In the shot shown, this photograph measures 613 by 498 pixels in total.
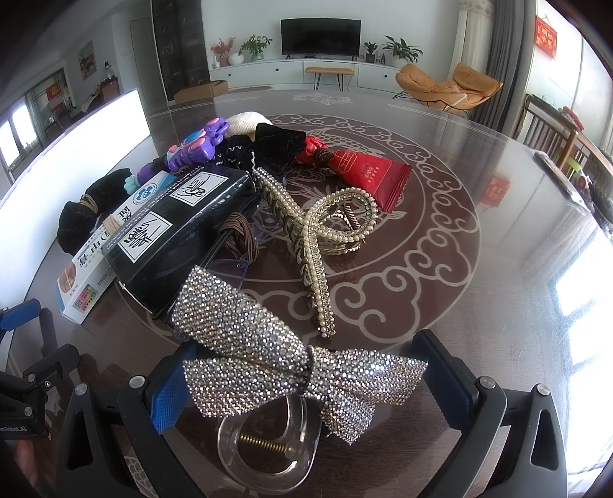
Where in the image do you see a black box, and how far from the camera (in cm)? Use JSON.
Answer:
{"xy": [180, 218], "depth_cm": 11.1}

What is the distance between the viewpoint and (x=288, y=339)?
71mm

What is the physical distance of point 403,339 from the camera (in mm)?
114

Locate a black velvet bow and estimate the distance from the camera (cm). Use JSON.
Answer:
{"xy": [280, 149], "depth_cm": 14.8}

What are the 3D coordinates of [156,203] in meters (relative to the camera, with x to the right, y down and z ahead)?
(-0.097, -0.037, 0.121)

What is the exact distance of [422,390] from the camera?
9.7cm

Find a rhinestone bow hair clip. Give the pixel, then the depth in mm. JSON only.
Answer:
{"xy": [268, 345], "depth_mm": 69}

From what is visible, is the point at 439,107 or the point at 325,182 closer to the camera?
the point at 325,182

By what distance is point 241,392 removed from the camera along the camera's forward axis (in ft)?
0.212

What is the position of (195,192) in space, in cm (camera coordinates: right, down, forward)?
(-6.9, -4.1, 12.3)

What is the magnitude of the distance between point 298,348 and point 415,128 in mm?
354

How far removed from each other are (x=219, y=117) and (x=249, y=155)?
0.054 meters

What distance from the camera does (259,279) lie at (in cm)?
13.5

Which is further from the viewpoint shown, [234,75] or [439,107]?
[234,75]

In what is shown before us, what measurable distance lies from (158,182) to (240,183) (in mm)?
83

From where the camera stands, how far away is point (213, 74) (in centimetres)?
204.4

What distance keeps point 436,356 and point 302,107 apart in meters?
0.381

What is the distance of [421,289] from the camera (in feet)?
0.431

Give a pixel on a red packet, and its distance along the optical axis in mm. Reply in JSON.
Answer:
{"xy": [364, 172], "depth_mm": 168}

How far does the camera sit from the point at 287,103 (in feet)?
1.095

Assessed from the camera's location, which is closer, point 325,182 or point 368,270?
point 368,270
